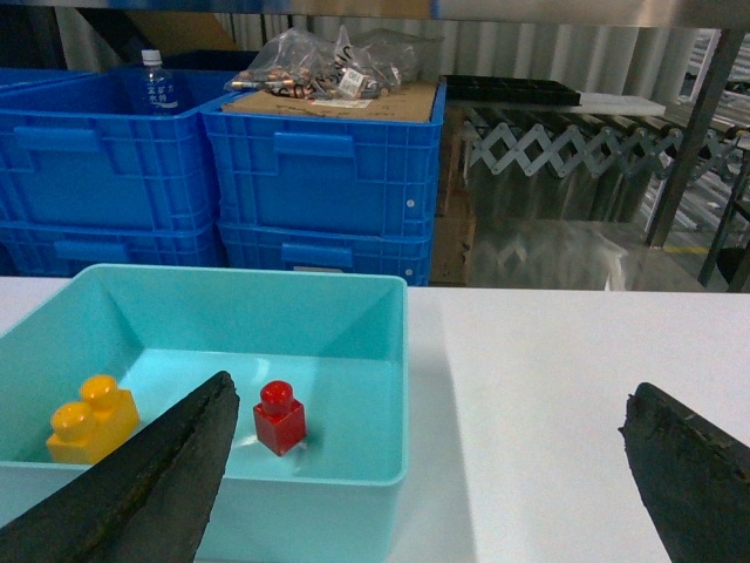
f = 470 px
Input: After a 0.3 metres push forward along its pointing axis, is the end effector still shy of the small glossy red block?
(A) No
(B) Yes
Output: A
Input: Tell me whether the small glossy red block sits left of the fingers.
(A) No
(B) Yes
Output: B
Input: Need the vertical delta between the gripper's pointing axis and the small glossy red block in gripper coordinates.
(A) 0.202 metres down
(B) 0.202 metres up
Output: A
